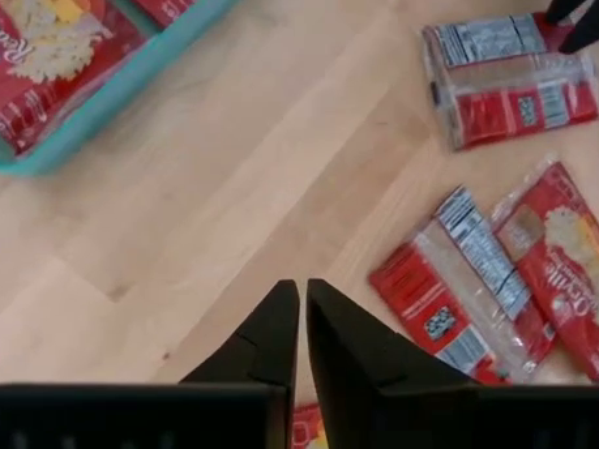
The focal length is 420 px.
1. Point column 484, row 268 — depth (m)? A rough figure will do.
Approximately 0.34 m.
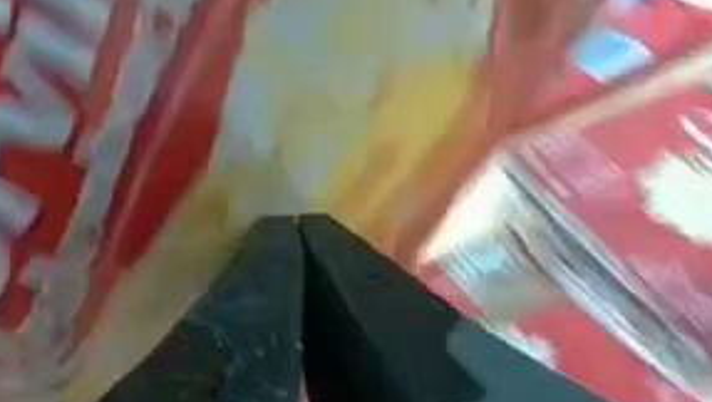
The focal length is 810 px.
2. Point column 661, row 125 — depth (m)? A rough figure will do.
Approximately 0.31 m.
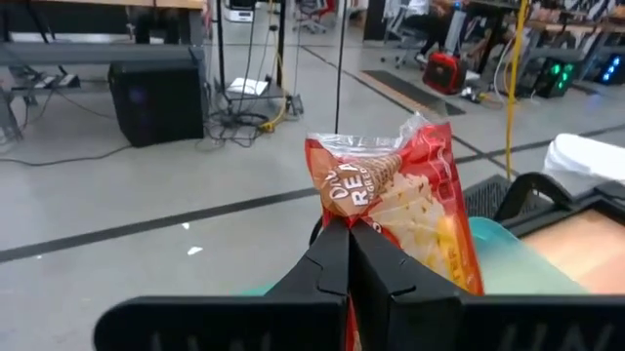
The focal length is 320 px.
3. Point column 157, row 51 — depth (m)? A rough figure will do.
Approximately 1.97 m.
